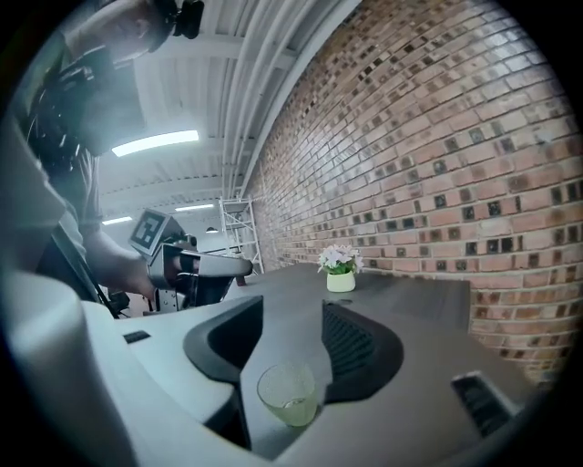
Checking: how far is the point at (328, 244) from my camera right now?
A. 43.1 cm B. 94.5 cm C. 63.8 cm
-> B
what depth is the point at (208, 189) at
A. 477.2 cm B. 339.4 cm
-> B
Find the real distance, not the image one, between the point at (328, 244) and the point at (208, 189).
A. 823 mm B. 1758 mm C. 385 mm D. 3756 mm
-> D
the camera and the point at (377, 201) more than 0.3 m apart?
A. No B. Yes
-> B
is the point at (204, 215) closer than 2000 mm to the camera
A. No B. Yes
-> A
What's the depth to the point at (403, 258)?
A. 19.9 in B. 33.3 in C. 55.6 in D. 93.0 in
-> A
